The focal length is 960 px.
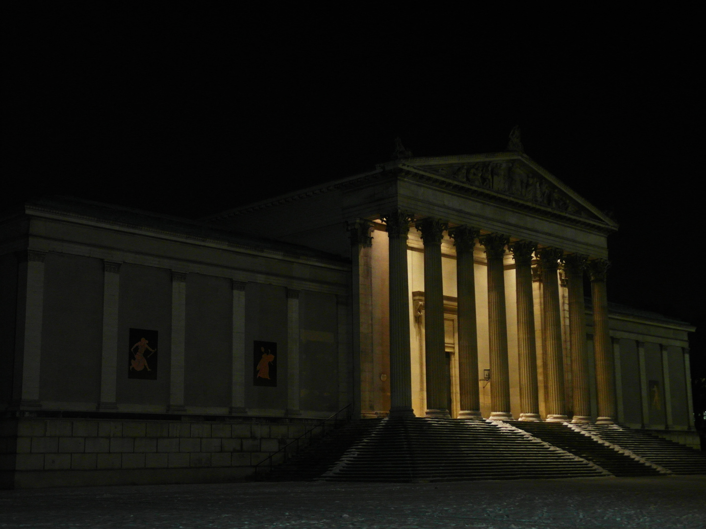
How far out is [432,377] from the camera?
44312 millimetres

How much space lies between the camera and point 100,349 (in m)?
36.9

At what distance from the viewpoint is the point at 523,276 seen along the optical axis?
168 feet

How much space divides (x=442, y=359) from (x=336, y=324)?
17.5ft

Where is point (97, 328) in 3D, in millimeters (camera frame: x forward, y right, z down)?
(37000, -9849, 2488)

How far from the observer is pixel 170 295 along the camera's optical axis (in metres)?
39.6

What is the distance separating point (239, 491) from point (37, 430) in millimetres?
8932

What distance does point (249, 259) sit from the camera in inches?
1683

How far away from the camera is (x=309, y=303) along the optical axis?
4506cm

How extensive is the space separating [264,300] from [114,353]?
8177mm

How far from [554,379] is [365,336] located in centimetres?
1284

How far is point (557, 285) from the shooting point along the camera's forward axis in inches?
2087

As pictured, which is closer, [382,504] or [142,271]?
[382,504]

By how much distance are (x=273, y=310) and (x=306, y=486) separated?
11739 mm

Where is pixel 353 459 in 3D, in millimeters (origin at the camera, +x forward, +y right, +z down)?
(38781, 10, 7884)

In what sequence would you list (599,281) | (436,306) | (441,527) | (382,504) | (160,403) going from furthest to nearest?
(599,281) > (436,306) > (160,403) > (382,504) > (441,527)

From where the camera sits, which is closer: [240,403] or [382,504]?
[382,504]

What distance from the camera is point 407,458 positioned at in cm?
3744

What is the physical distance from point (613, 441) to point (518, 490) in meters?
22.1

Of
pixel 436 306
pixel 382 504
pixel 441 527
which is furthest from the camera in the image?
pixel 436 306

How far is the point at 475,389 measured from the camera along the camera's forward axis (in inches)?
1831

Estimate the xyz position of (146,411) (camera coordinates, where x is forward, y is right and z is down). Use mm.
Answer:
(37844, -8138, 5797)

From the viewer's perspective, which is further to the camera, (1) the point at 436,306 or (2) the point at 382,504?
(1) the point at 436,306
